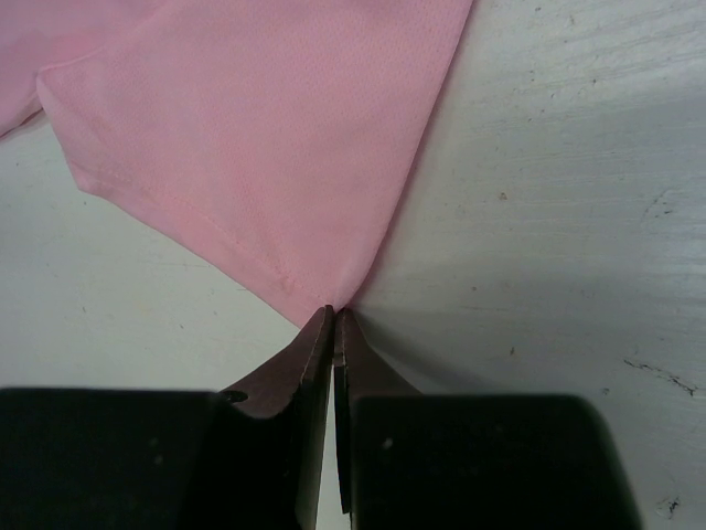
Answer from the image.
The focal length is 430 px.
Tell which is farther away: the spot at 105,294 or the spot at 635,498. The spot at 105,294 is further away.
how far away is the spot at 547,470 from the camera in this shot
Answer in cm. It's roughly 3.1 cm from the lens.
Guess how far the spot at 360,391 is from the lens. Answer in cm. Looks like 8.1 cm.
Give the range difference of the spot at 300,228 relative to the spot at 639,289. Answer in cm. Roughly 4.9 cm.
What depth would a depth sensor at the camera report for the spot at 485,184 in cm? Depth: 11.3 cm.
